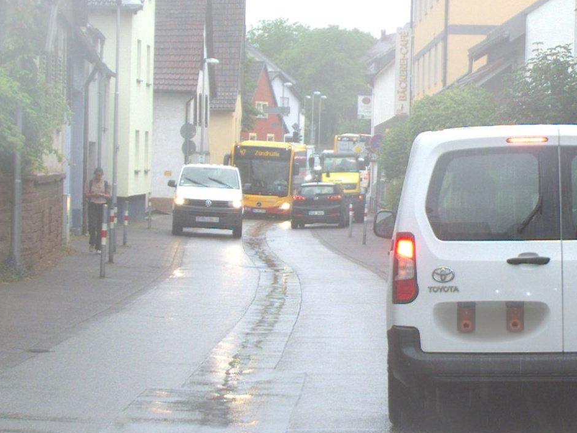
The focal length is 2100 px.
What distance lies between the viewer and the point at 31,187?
92.3ft

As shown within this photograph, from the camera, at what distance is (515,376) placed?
11.8 m

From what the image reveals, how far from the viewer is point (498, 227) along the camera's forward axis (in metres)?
11.9

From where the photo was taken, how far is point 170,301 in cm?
2495

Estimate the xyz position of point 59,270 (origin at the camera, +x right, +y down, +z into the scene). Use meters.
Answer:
(-3.28, 0.77, 30.15)

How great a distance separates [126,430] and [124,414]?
2.38 ft

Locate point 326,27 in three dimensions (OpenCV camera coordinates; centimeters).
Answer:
(21, -107, 1195)

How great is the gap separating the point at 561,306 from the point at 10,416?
344 centimetres

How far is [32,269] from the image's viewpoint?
2779cm

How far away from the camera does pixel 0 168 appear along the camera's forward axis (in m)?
28.1

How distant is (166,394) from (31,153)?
14203mm

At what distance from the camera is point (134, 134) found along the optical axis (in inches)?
2491

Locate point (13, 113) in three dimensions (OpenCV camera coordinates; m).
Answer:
(-3.55, -1.32, 27.14)

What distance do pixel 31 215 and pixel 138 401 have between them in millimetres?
14420

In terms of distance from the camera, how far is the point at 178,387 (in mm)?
15093

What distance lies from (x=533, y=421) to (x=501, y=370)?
1.24 ft

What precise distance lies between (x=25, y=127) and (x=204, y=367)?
36.8 ft

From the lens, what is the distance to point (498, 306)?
469 inches
